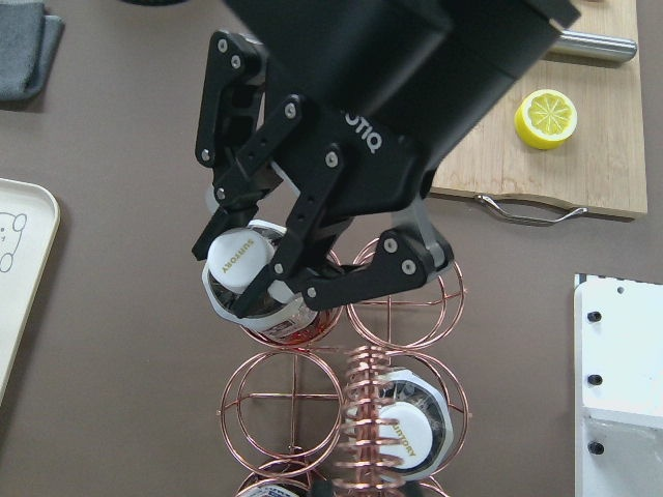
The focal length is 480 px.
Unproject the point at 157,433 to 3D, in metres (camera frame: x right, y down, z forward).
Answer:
(-0.157, 0.165, 0.436)

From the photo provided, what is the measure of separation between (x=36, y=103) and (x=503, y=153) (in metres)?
0.49

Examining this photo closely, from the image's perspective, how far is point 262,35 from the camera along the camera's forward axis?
0.14 metres

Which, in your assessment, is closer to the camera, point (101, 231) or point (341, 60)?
point (341, 60)

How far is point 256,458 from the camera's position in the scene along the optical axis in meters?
0.43

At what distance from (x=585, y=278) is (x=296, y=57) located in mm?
450

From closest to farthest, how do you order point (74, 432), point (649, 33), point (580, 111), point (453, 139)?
point (453, 139)
point (74, 432)
point (580, 111)
point (649, 33)

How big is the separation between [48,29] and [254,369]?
1.407 feet

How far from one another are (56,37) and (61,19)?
27mm

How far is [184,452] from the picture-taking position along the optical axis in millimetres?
433

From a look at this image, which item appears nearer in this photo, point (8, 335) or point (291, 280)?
point (291, 280)

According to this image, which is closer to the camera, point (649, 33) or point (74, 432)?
point (74, 432)

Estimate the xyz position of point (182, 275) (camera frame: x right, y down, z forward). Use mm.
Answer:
(-146, 24, 471)

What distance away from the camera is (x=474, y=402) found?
0.46m

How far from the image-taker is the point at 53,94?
50.9cm

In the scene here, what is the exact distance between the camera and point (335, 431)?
0.43 m

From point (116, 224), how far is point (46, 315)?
0.11 metres

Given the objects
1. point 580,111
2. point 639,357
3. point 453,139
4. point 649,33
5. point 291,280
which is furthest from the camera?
point 649,33

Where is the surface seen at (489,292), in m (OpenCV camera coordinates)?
(0.157, 0.041, 0.482)

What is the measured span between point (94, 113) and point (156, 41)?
0.346 ft

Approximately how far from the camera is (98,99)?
51.1cm

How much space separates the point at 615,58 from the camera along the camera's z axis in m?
0.53

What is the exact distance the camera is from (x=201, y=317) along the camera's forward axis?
46.2cm
